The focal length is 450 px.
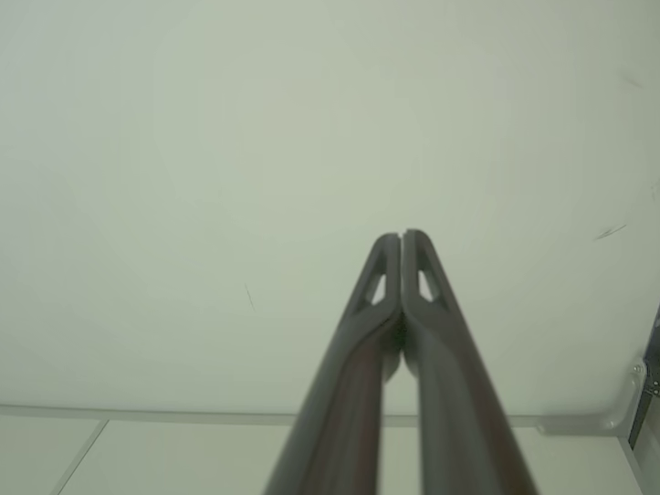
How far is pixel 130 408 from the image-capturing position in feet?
3.719

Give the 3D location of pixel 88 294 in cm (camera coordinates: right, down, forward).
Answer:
(-48.6, 9.6, 96.6)

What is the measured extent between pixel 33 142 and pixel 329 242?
1.689 feet

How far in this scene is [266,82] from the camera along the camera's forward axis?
2.333ft

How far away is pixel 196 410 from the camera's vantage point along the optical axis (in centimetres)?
110.3

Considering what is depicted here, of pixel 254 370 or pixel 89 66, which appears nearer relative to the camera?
pixel 89 66

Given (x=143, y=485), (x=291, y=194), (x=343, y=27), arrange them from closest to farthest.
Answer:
(x=343, y=27) → (x=291, y=194) → (x=143, y=485)

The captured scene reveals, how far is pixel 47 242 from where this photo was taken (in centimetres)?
90.7

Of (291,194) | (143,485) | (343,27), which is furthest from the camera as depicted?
(143,485)

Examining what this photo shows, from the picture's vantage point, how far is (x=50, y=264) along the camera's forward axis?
936 mm

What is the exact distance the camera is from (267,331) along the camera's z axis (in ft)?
3.138

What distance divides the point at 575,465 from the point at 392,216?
0.665 m

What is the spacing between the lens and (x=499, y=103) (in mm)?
682

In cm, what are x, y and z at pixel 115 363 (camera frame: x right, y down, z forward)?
(-47.9, 26.3, 106.2)

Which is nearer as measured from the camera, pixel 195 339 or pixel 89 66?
pixel 89 66

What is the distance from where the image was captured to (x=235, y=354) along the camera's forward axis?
3.276 ft

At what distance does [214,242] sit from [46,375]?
60.5 cm

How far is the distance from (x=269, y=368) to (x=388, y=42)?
2.280 feet

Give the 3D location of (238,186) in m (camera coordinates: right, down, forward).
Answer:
(-0.154, -0.103, 0.803)

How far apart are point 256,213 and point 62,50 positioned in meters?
0.366

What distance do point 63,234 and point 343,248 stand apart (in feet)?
1.706

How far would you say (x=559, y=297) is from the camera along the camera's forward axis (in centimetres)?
84.3

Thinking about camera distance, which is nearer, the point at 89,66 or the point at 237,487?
the point at 89,66
